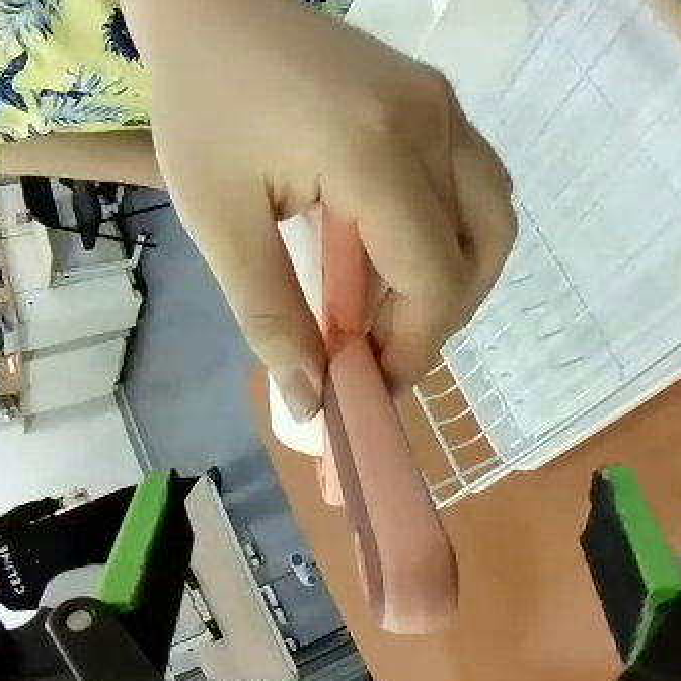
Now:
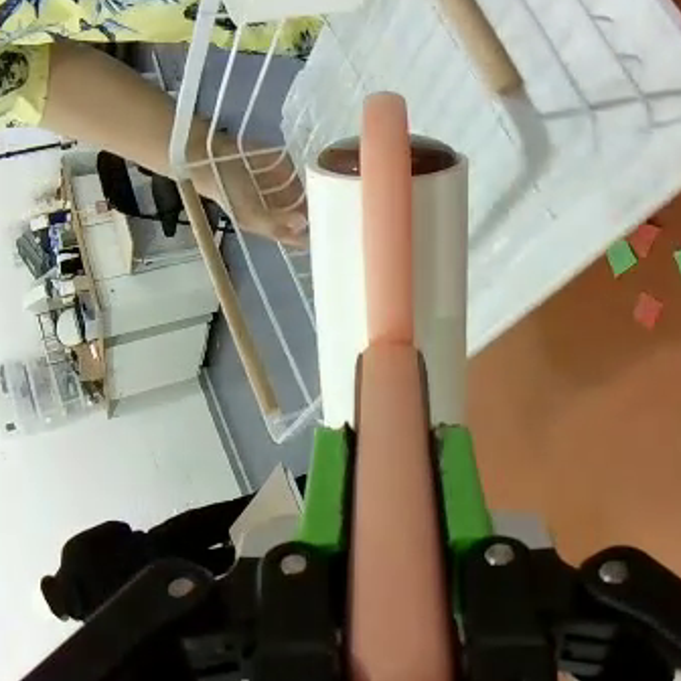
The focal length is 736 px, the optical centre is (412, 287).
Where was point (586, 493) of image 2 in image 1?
[519, 489]
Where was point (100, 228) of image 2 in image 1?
[20, 239]
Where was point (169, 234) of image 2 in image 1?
[88, 247]
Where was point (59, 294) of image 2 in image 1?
out of view
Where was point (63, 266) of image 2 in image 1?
out of view
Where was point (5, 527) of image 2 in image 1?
out of view
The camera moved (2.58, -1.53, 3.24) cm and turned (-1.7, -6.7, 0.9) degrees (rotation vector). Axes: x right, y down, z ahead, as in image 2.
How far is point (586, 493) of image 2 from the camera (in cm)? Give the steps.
Same point in image 1: (519, 489)
Lens distortion: too large to triangulate
Estimated depth: about 61.3 cm
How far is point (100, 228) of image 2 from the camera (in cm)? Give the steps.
Same point in image 1: (20, 239)
Lens distortion: too large to triangulate
Estimated depth: about 413.2 cm
